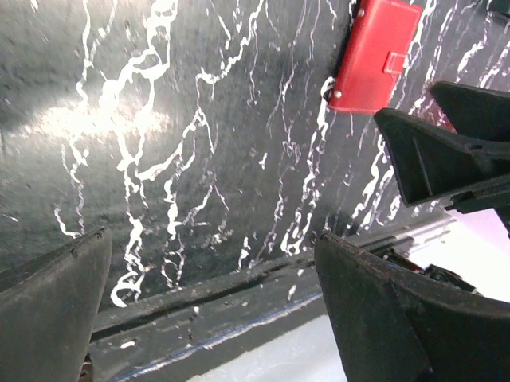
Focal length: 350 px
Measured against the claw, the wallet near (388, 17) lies right.
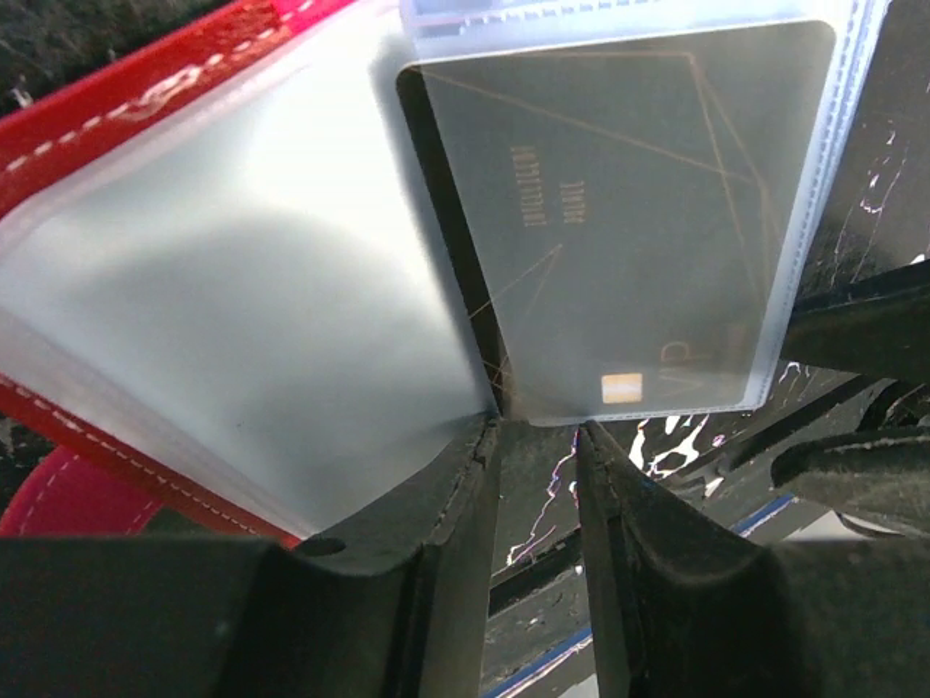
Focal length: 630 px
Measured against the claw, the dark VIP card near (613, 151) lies right.
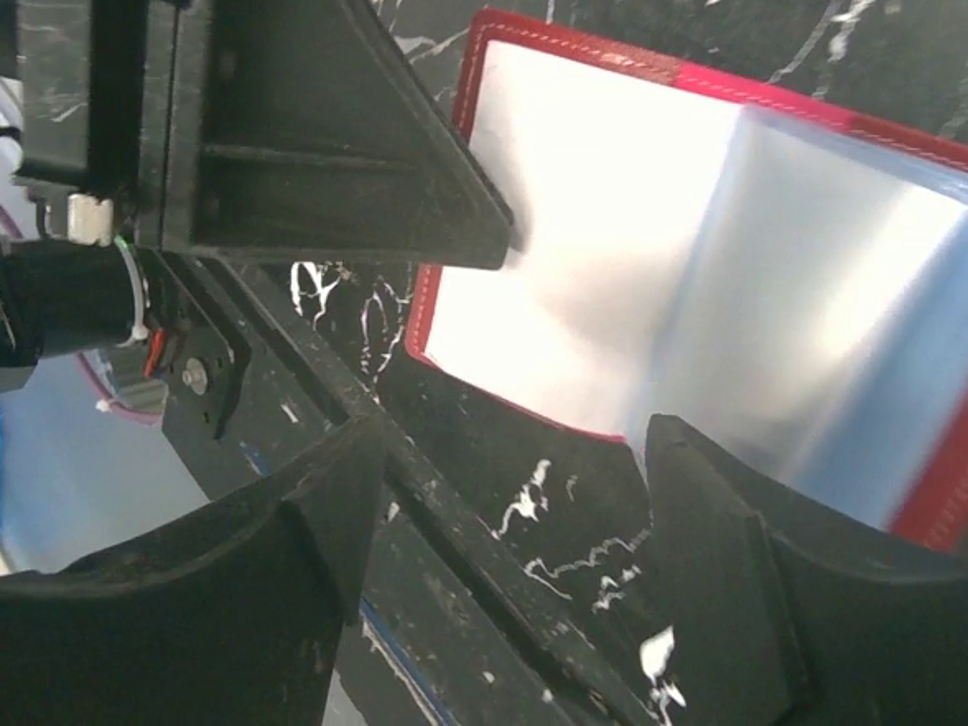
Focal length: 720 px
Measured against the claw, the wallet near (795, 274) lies right.
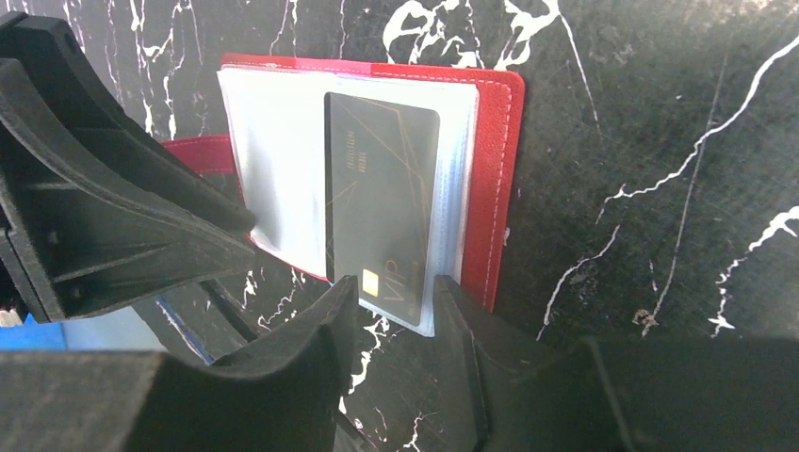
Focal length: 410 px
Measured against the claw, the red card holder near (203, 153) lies left.
